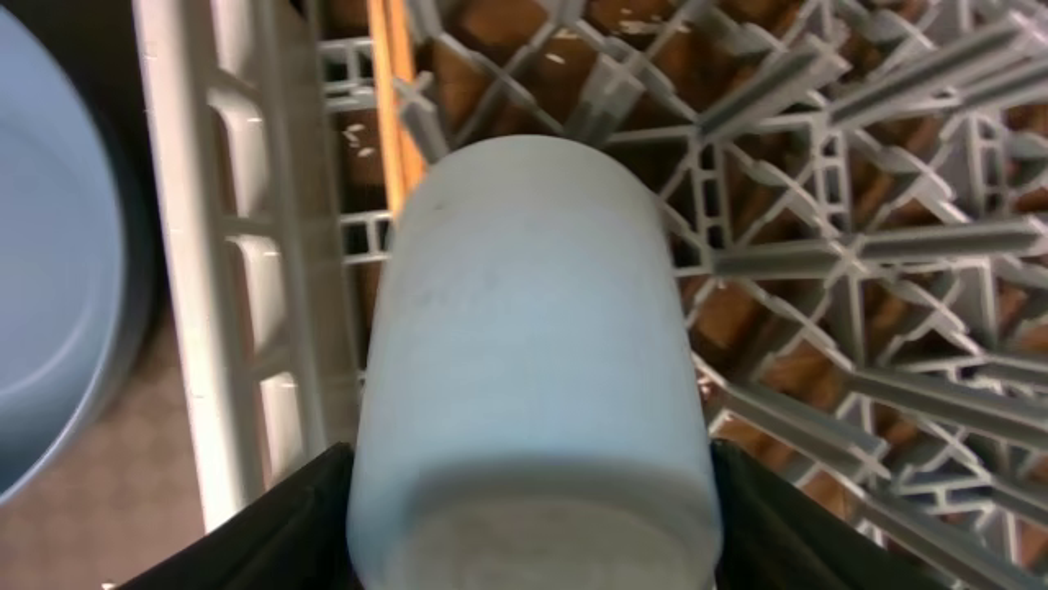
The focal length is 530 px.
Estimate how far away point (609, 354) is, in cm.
8.7
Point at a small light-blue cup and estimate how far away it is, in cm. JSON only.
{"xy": [533, 361], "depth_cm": 8.4}
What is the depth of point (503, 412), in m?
0.079
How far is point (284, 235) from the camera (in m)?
0.161
